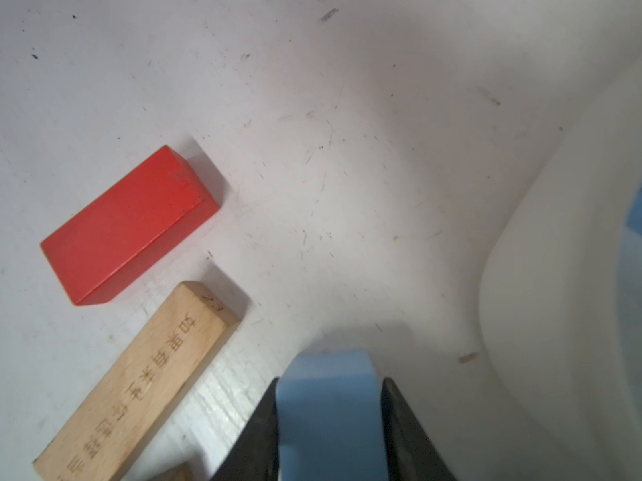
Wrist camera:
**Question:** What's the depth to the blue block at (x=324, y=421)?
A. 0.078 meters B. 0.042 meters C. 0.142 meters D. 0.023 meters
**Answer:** A. 0.078 meters

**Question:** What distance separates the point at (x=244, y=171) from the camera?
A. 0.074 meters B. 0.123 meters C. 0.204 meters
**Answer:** B. 0.123 meters

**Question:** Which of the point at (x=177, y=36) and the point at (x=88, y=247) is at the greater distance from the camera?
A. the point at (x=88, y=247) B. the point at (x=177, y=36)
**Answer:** B. the point at (x=177, y=36)

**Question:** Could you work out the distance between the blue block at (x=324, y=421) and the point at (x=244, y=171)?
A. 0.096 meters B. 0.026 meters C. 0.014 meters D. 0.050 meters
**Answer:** A. 0.096 meters

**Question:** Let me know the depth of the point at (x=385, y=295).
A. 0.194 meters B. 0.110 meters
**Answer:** B. 0.110 meters

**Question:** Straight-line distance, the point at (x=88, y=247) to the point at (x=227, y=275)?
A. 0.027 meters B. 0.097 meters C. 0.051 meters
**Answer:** C. 0.051 meters

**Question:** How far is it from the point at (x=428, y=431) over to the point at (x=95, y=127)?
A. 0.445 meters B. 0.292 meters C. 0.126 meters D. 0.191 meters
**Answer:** D. 0.191 meters

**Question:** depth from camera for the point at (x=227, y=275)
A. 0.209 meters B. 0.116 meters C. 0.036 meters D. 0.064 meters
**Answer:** B. 0.116 meters

